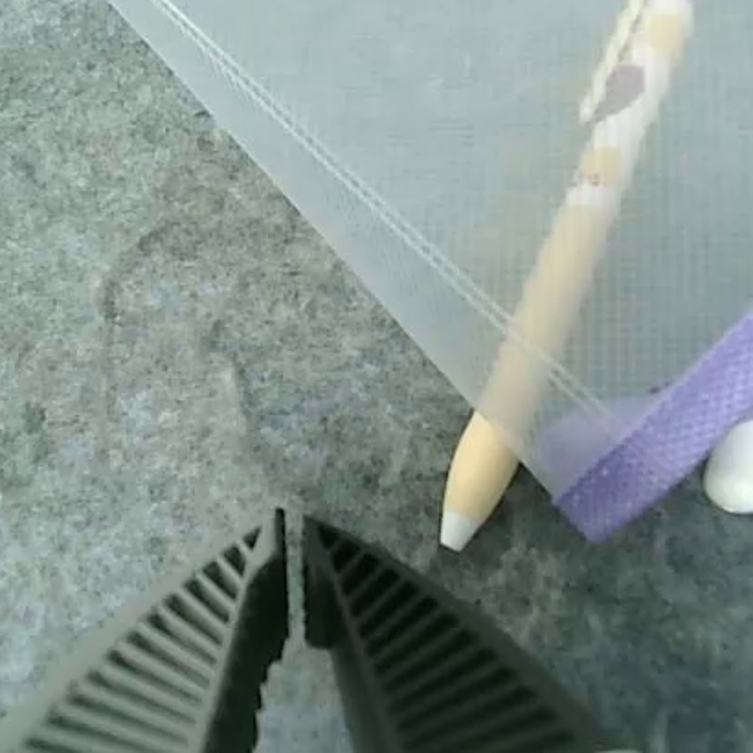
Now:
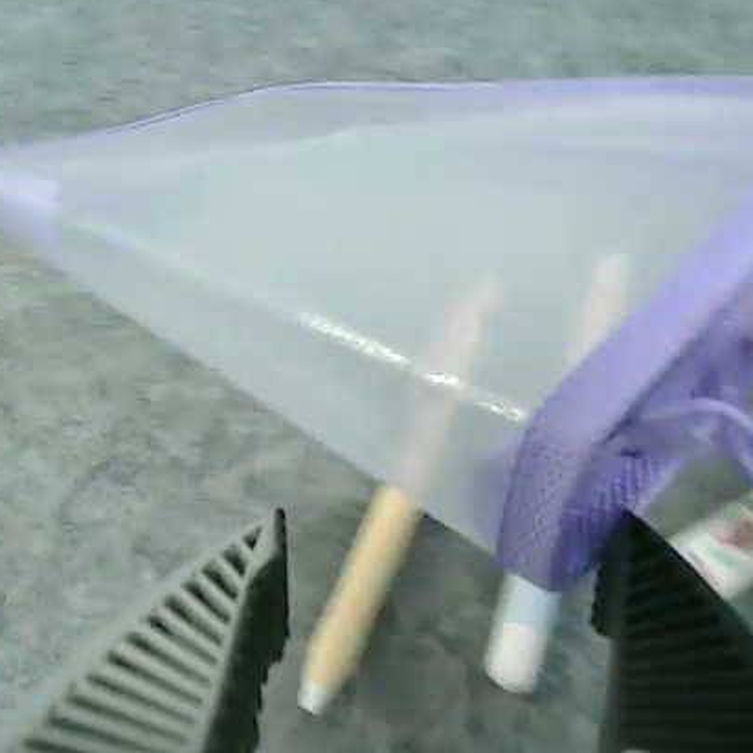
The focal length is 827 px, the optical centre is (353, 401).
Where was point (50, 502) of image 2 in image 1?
[92, 286]
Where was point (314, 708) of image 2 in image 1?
[457, 543]
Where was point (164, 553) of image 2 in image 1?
[245, 349]
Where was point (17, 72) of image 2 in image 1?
out of view
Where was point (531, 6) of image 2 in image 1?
out of view
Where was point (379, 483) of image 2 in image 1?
[531, 238]
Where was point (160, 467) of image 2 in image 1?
[233, 233]
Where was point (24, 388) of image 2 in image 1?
[44, 139]
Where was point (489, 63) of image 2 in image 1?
out of view
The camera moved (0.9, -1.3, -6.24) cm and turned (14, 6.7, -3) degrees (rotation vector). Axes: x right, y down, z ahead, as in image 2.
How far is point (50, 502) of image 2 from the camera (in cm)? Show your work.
In image 1: (92, 286)
Lens distortion: small
Without the rotation = (92, 286) rotated by (-14, -6.7, 3) degrees = (-16, 472)
Disparity in x = -16 - 50 = -66 px
Pixels from centre = -16 - 353 = -369 px
Depth = (focal length * move right - pixels from centre * move ahead) / disparity = (827 * 0.9 - (-369) * (-6.24)) / (-66) = (744.3 - 2302.56) / (-66) = -1558.26 / (-66) = 23.6 cm
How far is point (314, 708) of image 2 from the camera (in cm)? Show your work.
In image 1: (457, 543)
Lens distortion: small
Without the rotation = (457, 543) rotated by (-14, -6.7, 3) degrees = (350, 766)
Disparity in y = 766 - 708 = 58 px
Pixels from centre = 766 - 401 = 365 px
Depth = (focal length * move down - pixels from centre * move ahead) / disparity = (827 * (-1.3) - 365 * (-6.24)) / 58 = (-1075.1 - (-2277.6)) / 58 = 1202.5 / 58 = 20.7 cm
